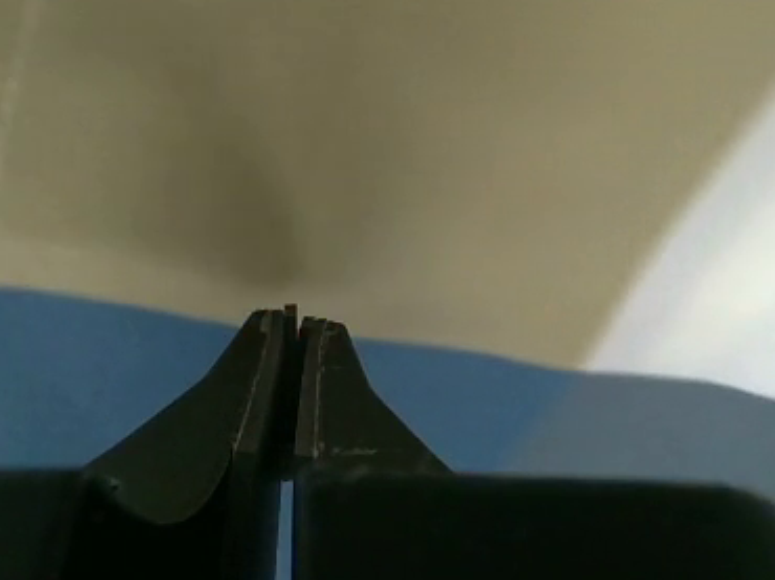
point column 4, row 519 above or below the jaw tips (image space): Below.
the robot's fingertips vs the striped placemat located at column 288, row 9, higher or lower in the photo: Lower.
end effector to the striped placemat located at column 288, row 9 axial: 26 mm.
